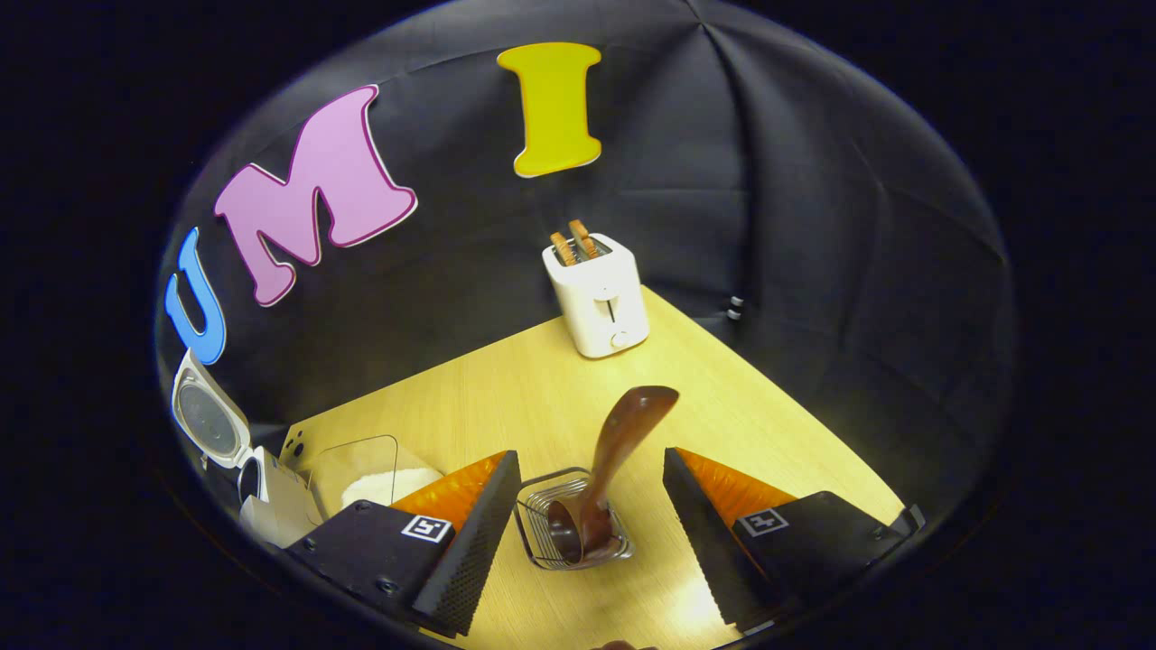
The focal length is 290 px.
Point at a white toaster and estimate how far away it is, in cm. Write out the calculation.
Position in the image: (596, 285)
Edge pixels: (560, 307), (639, 278)
Size in the image = sqrt((639 - 560)^2 + (307 - 278)^2) = 84 px
Actual size ≈ 12.2 cm
Depth = focal length * actual size / size in the image = 290 * 12.2 / 84 = 42.1 cm
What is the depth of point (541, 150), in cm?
37.0
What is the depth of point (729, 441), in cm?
28.6
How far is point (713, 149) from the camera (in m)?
0.40
